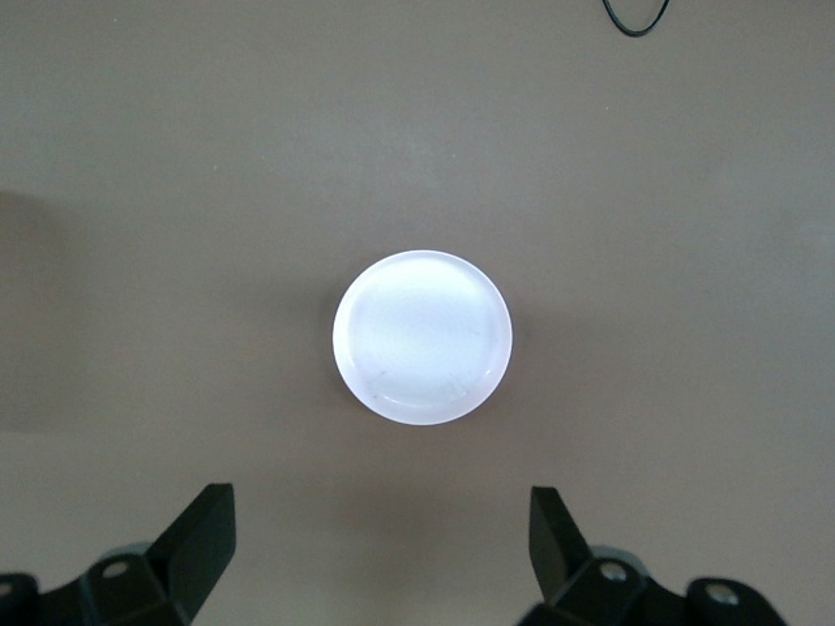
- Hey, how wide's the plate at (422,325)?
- Around 18.5 centimeters, I'd say.
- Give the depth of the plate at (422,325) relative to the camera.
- The plate at (422,325) sits about 52.7 centimeters away.
